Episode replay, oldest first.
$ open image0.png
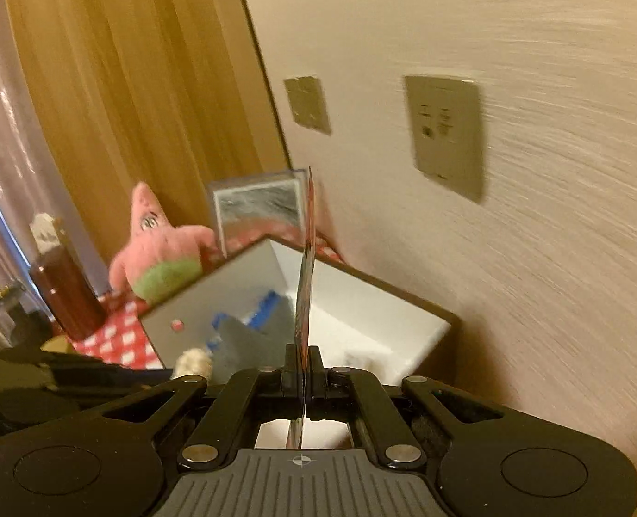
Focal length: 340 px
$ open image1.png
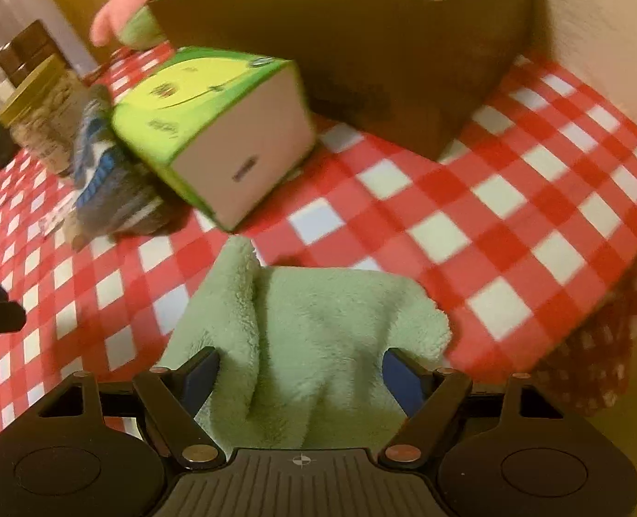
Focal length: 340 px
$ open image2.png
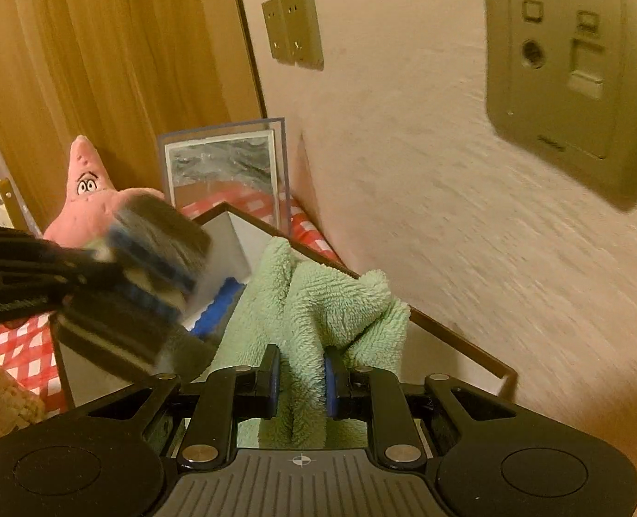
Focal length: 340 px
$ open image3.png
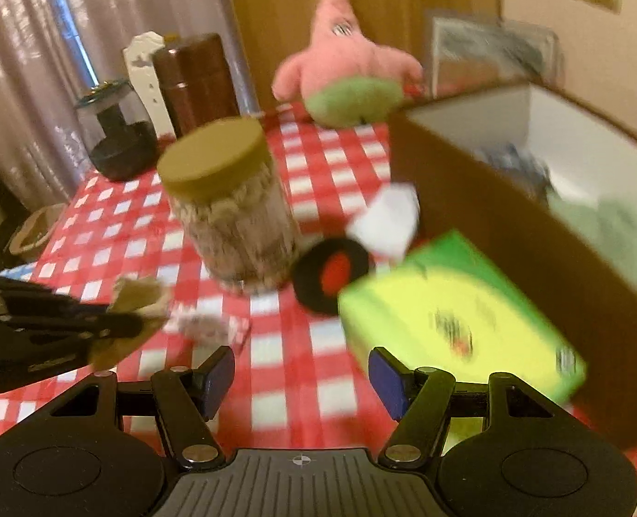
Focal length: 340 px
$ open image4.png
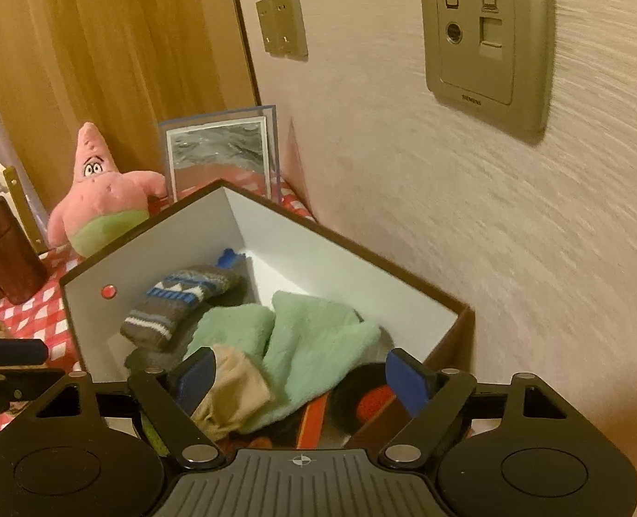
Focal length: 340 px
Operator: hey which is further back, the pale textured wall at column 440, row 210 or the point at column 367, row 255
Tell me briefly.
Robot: The point at column 367, row 255, by depth.
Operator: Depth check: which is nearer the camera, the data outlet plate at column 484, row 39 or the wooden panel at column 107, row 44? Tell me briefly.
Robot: I'd say the data outlet plate.
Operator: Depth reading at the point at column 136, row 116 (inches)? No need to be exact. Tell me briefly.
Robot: I'd estimate 22 inches.
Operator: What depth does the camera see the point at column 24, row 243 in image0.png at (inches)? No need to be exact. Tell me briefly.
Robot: I'd say 51 inches.
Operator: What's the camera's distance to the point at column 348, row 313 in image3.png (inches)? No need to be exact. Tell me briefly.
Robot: Around 8 inches.
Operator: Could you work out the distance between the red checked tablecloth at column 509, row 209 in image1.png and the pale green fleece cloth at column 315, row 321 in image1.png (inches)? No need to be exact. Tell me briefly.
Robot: ~6 inches
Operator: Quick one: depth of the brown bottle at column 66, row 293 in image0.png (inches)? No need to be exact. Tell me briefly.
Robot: Estimated at 23 inches.
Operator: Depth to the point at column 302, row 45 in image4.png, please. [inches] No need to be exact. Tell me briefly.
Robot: Estimated at 13 inches.
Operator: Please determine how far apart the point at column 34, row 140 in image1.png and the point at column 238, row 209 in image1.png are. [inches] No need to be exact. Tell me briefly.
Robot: About 10 inches apart.
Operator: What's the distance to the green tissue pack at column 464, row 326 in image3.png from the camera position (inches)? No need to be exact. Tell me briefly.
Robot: Its depth is about 7 inches.
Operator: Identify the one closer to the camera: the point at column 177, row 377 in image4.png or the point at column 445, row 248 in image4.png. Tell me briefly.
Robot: The point at column 177, row 377 in image4.png.
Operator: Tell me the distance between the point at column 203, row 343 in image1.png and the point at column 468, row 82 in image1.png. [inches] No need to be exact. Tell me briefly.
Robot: It comes to 9 inches.
